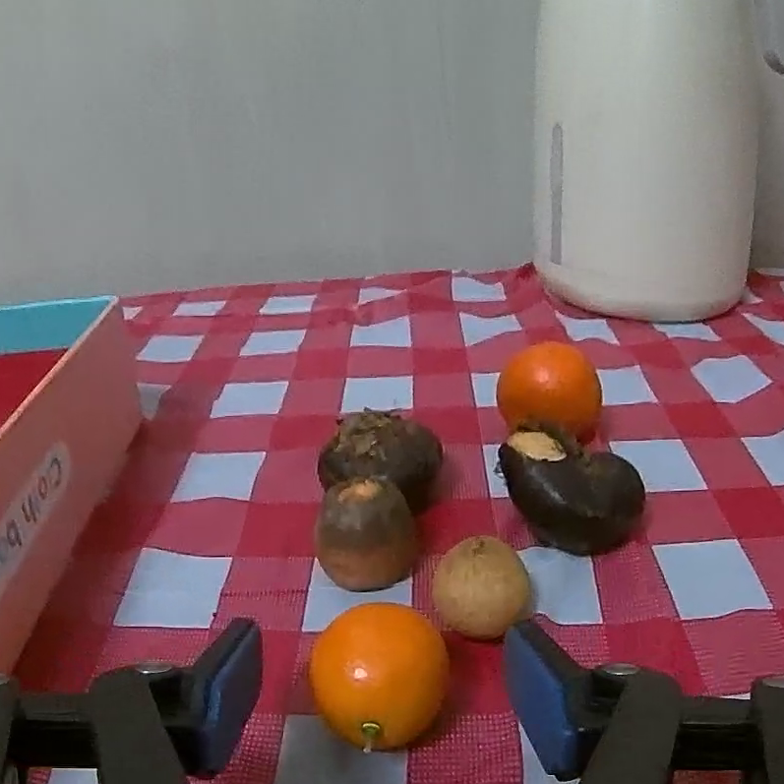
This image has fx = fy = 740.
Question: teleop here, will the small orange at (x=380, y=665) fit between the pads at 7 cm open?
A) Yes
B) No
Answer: A

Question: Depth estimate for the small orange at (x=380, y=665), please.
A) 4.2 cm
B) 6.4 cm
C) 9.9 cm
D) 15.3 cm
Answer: D

